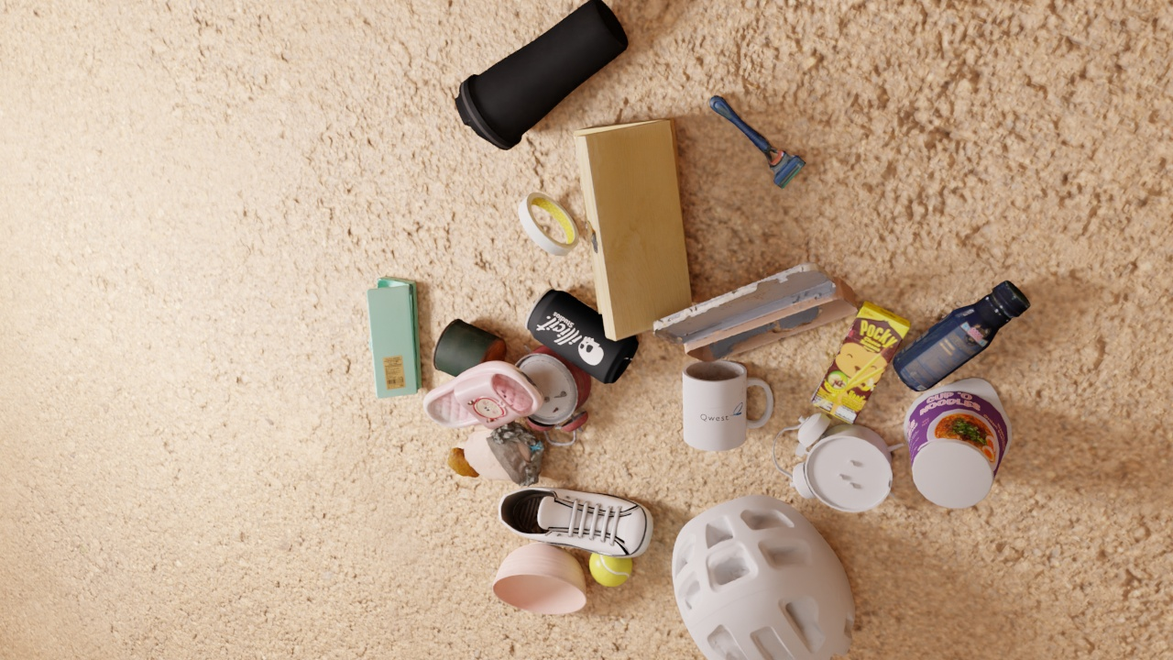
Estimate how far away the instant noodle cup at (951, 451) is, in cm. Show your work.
Endpoints: (960, 379), (960, 508)
Actual size: about 14.9 cm
Size in the image = 508 - 379 = 129 px
Focal length: about 840 px
Distance from the camera = focal length * actual size / size in the image = 840 * 14.9 / 129 = 97.0 cm
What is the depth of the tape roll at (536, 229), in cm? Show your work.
Endpoints: (522, 200), (572, 249)
Actual size: about 9.5 cm
Size in the image = sqrt((572 - 522)^2 + (249 - 200)^2) = 70 px
Distance from the camera = focal length * actual size / size in the image = 840 * 9.5 / 70 = 114.0 cm
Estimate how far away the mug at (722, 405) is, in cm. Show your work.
Endpoints: (682, 405), (773, 405)
Actual size: about 12.1 cm
Size in the image = 773 - 682 = 91 px
Distance from the camera = focal length * actual size / size in the image = 840 * 12.1 / 91 = 111.7 cm
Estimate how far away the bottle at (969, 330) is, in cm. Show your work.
Endpoints: (901, 380), (1021, 291)
Actual size: about 17.2 cm
Size in the image = sqrt((1021 - 901)^2 + (380 - 291)^2) = 149 px
Distance from the camera = focal length * actual size / size in the image = 840 * 17.2 / 149 = 97.0 cm
